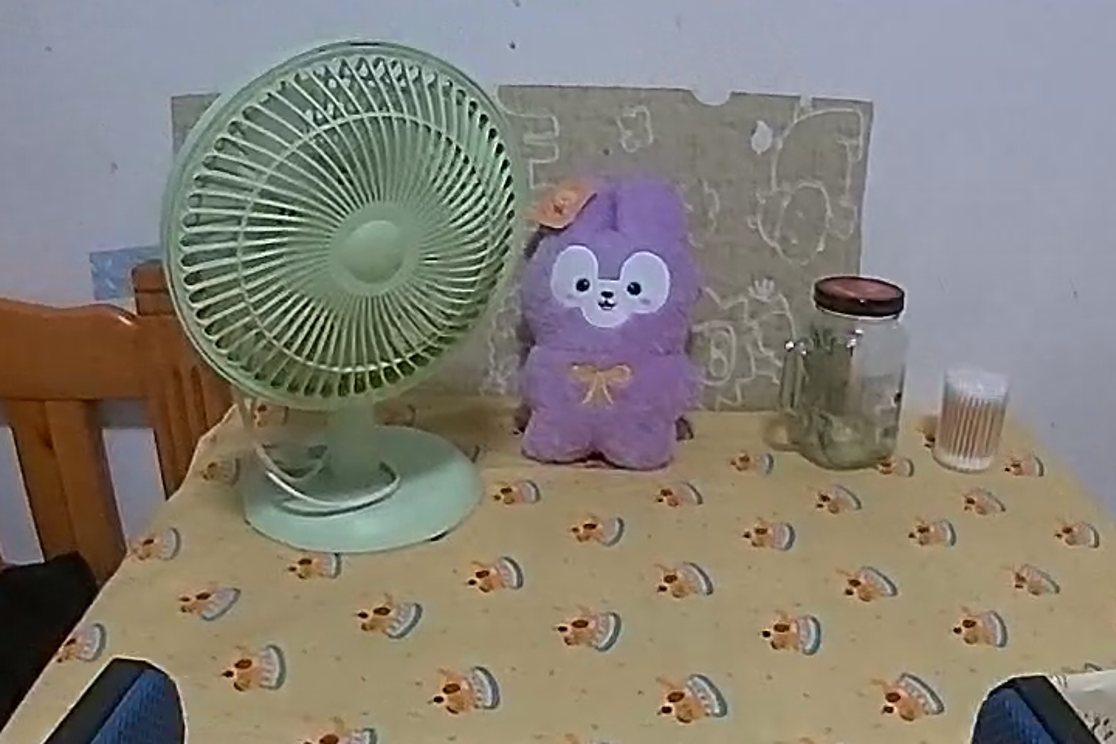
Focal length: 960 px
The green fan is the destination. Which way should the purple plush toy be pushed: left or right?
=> left
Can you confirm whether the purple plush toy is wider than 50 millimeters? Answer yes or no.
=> yes
